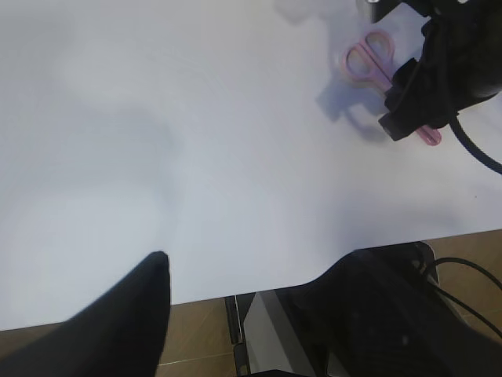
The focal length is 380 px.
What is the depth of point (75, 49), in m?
0.337
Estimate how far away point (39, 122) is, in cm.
33.4
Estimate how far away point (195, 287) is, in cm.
34.6
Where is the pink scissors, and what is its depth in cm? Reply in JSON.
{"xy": [377, 72], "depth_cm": 36.0}
